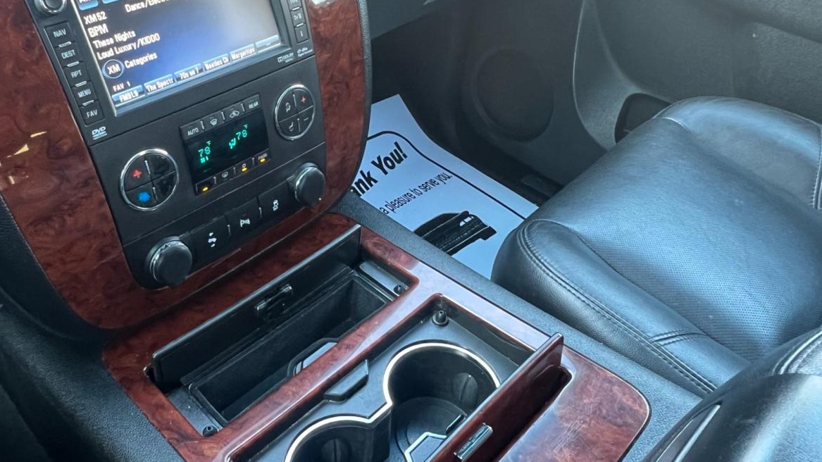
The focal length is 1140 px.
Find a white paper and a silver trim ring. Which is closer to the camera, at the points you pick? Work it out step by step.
White paper: pixel (435, 189), depth ≈ 170.2 cm
Silver trim ring: pixel (150, 182), depth ≈ 85.8 cm
Compare the depths: 85.8 < 170.2
Answer: silver trim ring
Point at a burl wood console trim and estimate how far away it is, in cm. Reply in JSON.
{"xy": [52, 138], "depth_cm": 80.3}
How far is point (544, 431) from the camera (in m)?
0.865
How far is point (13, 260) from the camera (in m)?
0.832
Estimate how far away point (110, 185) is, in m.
0.841
